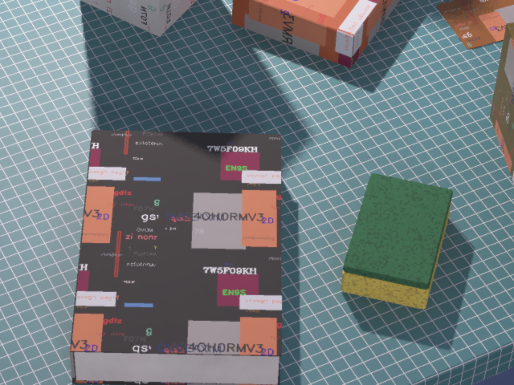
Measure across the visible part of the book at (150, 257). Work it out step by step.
Real size ≈ 13.0 cm
Opposite edges: (79, 257), (281, 257)
Size in pixels = 281 - 79 = 202 px
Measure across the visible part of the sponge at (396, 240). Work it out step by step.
Real size ≈ 5.7 cm
Opposite edges: (354, 230), (439, 251)
Size in pixels = √((439 - 354)² + (251 - 230)²) = 88 px
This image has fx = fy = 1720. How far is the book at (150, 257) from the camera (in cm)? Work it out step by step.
Distance = focal length · real size / size in pixels = 1720 · 13.0 / 202 = 110.7 cm
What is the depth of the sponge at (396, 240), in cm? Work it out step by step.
Distance = focal length · real size / size in pixels = 1720 · 5.7 / 88 = 111.4 cm
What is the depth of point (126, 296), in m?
1.081
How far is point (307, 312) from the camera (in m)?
1.119
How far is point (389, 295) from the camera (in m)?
1.119
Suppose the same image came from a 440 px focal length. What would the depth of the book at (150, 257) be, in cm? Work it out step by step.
Distance = focal length · real size / size in pixels = 440 · 13.0 / 202 = 28.3 cm
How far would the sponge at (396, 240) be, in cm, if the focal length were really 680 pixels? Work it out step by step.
Distance = focal length · real size / size in pixels = 680 · 5.7 / 88 = 44.0 cm
